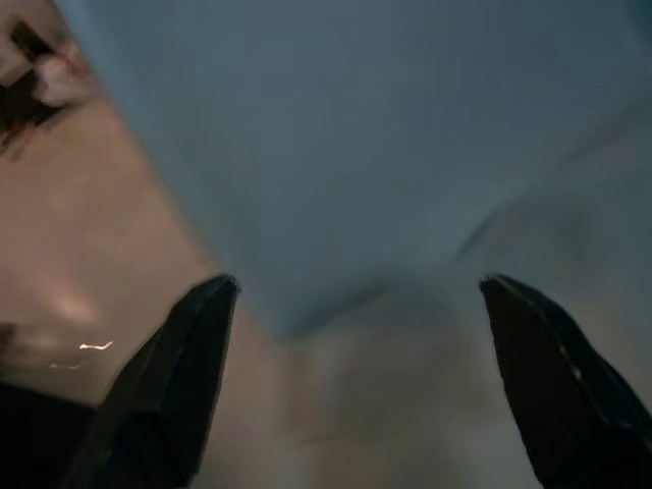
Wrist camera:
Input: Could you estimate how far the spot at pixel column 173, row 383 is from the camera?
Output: 7.1 centimetres.
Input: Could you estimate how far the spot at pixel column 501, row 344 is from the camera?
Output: 9.7 centimetres.
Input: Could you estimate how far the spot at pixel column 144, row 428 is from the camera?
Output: 6.6 centimetres.
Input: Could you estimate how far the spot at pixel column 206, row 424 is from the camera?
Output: 8.4 centimetres.
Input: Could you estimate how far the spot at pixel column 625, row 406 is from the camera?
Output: 6.6 centimetres.
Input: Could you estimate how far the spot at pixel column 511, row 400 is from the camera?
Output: 9.1 centimetres.
